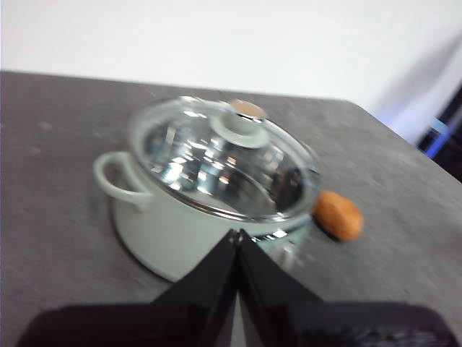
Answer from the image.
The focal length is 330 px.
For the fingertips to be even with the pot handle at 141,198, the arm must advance 0.172 meters.
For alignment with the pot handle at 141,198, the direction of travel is left.
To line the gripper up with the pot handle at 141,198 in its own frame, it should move 0.091 meters left and 0.061 meters down.
